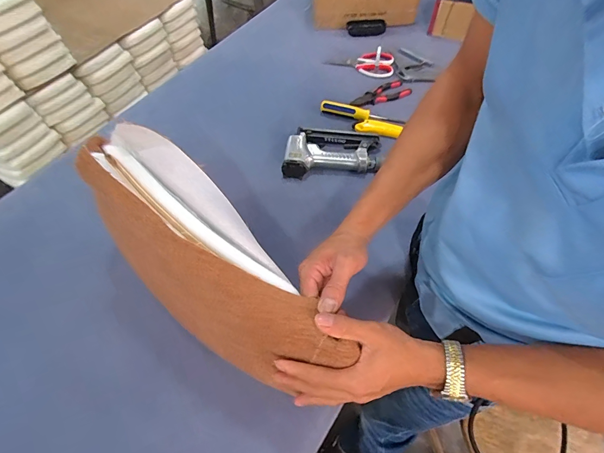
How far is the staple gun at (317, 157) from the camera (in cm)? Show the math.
Edge pixels: (284, 153), (381, 159)
Physical size across the line of sight ≈ 20.6 cm
Size in the image = √((381 - 284)² + (159 - 153)²) = 97 px
Focal length ≈ 330 px
Depth = focal length · physical size / size in the image = 330 · 20.6 / 97 = 70.1 cm
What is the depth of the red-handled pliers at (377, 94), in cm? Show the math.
Edge pixels: (350, 104), (409, 88)
Physical size across the line of sight ≈ 14.9 cm
Size in the image = √((409 - 350)² + (104 - 88)²) = 61 px
Depth = focal length · physical size / size in the image = 330 · 14.9 / 61 = 80.6 cm
